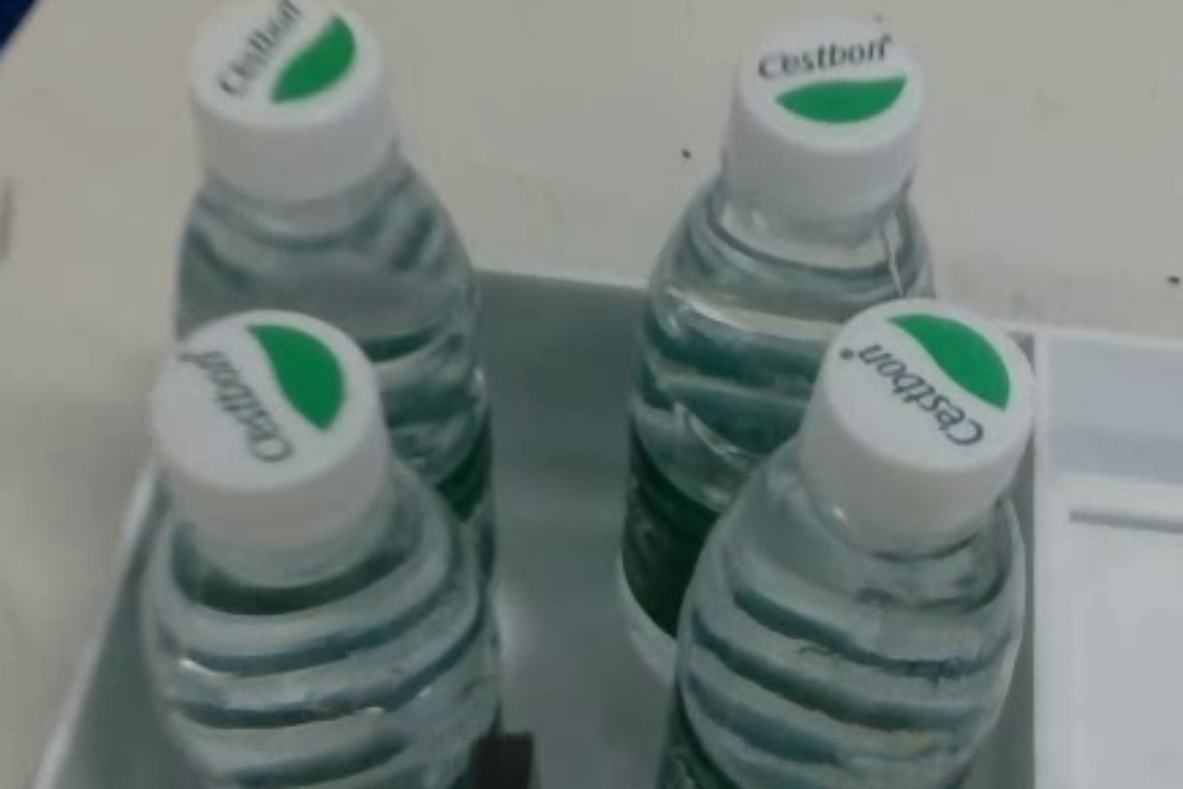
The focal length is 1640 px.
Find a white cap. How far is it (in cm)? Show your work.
Pixel: (917, 409)
Opposite edges: (880, 542), (954, 309)
Size in pixels = √((954 - 880)² + (542 - 309)²) = 244 px
Real size ≈ 3.6 cm
Depth = focal length · real size / size in pixels = 1640 · 3.6 / 244 = 24.2 cm
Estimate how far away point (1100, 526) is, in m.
0.36
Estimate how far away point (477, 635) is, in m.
0.28
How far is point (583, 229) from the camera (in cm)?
50.1
